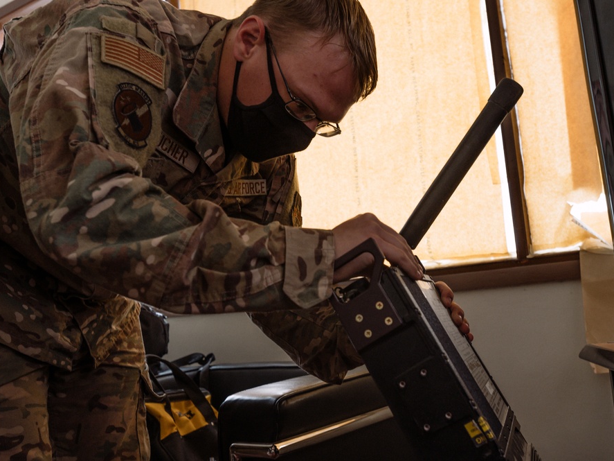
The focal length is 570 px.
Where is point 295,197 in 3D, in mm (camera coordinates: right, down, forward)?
(-23, -64, 1123)

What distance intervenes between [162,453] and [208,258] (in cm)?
102

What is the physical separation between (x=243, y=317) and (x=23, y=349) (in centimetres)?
132

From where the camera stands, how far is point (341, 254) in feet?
1.93

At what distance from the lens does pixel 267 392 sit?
103 centimetres

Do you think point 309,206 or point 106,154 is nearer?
point 106,154

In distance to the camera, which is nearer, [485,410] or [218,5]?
[485,410]

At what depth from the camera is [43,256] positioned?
754 millimetres

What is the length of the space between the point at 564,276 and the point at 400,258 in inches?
44.5

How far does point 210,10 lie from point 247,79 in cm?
153

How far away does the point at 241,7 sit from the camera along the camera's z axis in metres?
2.18

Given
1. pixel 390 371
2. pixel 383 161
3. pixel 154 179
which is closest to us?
pixel 390 371

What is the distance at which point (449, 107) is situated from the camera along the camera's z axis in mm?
1764

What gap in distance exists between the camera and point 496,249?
1.69m

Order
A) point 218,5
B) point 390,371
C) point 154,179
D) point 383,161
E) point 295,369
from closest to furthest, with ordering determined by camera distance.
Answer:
point 390,371 → point 154,179 → point 295,369 → point 383,161 → point 218,5

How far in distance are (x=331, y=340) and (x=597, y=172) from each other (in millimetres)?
1031

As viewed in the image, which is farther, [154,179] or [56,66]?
[154,179]

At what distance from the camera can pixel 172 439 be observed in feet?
4.73

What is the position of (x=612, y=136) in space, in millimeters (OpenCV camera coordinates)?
(564, -173, 1051)

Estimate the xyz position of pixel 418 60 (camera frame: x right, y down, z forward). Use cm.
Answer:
(35, -54, 182)

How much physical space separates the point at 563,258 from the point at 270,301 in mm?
1236

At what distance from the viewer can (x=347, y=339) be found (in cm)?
90

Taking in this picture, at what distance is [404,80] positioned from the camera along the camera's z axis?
183 centimetres
